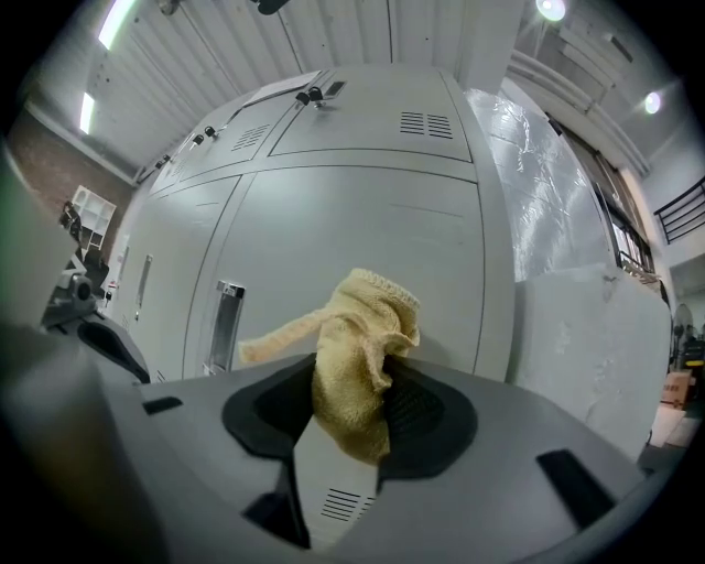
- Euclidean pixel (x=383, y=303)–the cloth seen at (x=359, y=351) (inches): 1.2
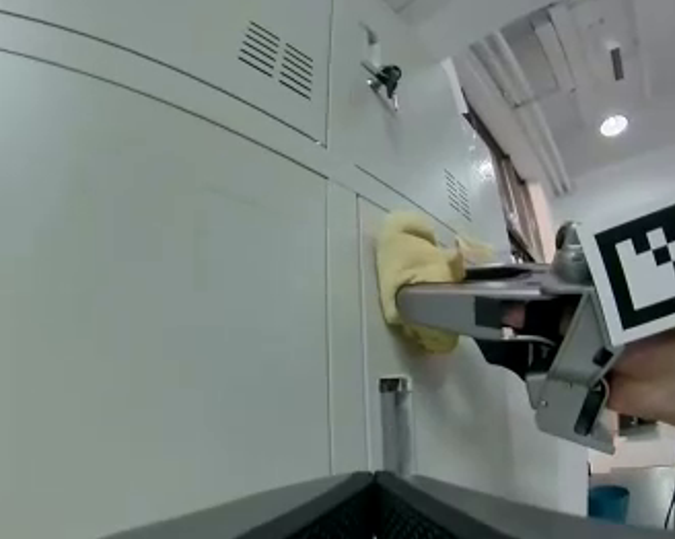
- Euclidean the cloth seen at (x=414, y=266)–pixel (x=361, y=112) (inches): 7.1
